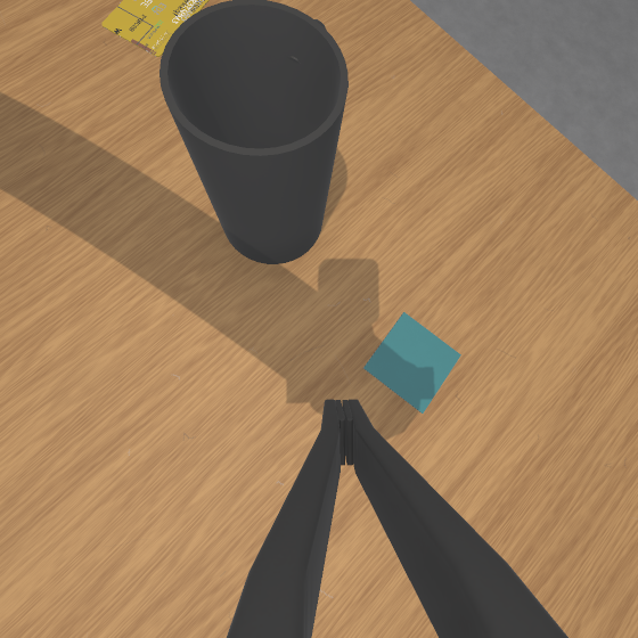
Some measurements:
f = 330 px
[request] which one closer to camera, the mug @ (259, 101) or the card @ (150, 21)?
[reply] the mug
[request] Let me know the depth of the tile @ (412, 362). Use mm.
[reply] 223 mm
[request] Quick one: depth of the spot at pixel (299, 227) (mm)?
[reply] 186 mm
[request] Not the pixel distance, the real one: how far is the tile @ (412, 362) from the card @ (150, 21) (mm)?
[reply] 336 mm
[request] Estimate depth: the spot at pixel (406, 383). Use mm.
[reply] 220 mm
